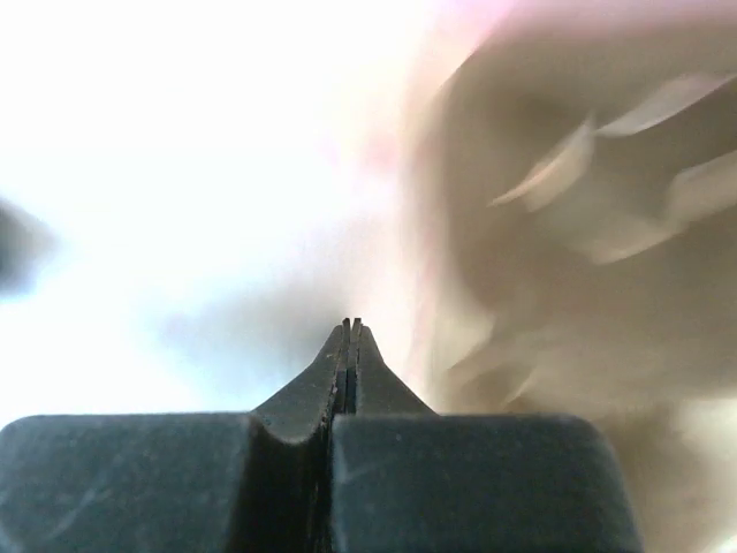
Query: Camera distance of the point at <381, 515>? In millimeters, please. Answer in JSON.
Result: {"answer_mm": 30}
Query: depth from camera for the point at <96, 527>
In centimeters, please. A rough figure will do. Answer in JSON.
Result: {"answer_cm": 3}
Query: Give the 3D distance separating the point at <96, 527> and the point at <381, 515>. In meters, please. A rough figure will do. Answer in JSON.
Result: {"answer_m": 0.02}
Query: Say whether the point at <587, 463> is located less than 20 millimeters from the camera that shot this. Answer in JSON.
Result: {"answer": false}
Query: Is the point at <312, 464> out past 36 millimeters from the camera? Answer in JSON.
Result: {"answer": true}
